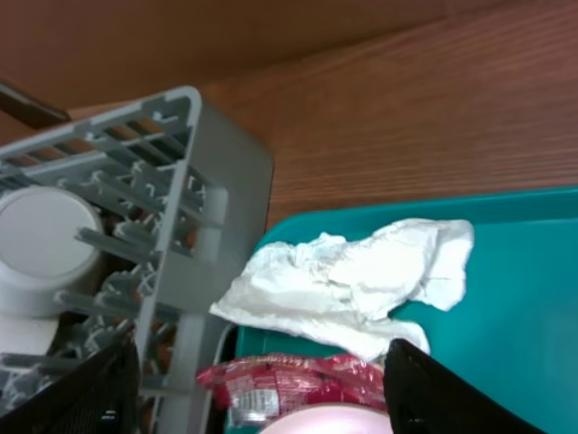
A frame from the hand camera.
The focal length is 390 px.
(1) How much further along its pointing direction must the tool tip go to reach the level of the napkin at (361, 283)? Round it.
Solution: Something like 14 centimeters.
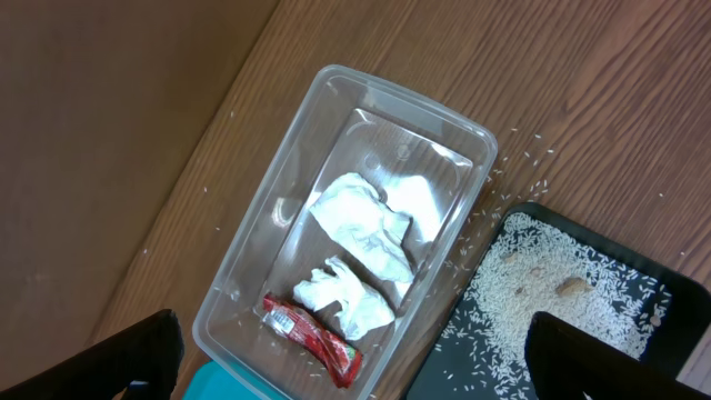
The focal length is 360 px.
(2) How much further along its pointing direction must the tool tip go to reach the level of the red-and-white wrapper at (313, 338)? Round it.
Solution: Something like 24 centimeters.
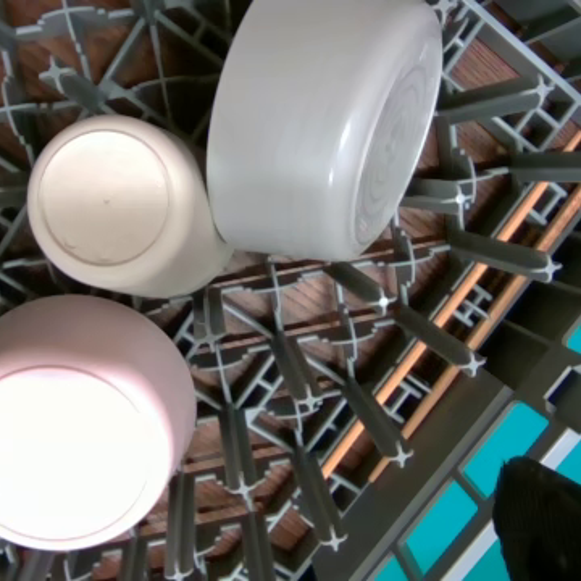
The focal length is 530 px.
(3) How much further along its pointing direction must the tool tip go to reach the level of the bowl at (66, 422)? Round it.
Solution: Something like 10 centimeters.
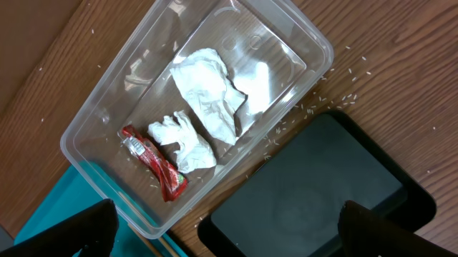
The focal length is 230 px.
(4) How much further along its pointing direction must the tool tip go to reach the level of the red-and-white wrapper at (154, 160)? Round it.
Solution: Something like 24 centimeters.
